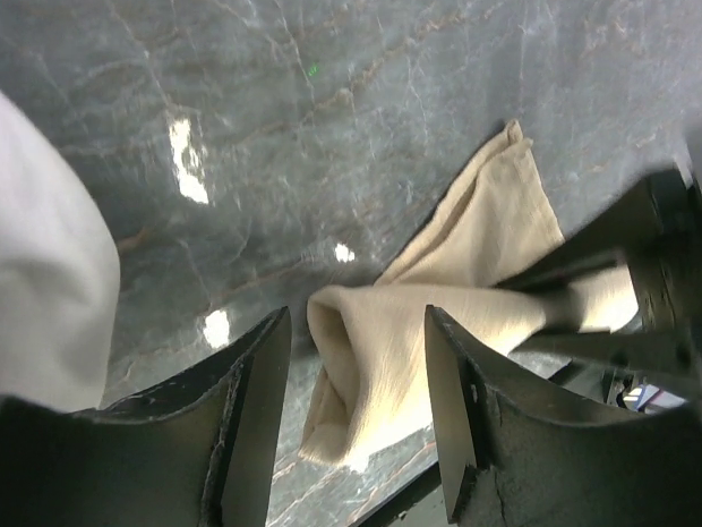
Question: Say which is nearer to the lens: pixel (5, 217) or pixel (468, 254).
Answer: In the comparison between pixel (5, 217) and pixel (468, 254), the closer to the camera is pixel (5, 217).

Question: quick q: pixel (223, 392) under 4 cm from the cam?
Answer: No

Question: Next: pixel (583, 389) or pixel (120, 422), which is closer to the camera?
Answer: Between pixel (583, 389) and pixel (120, 422), the one closer to the camera is pixel (120, 422).

Question: Is pixel (564, 196) more in the foreground than pixel (275, 300)?
Answer: No

Question: How far is pixel (223, 392) from pixel (468, 254)? No need to be exact.
Answer: The segment joining pixel (223, 392) and pixel (468, 254) has a length of 18 cm.

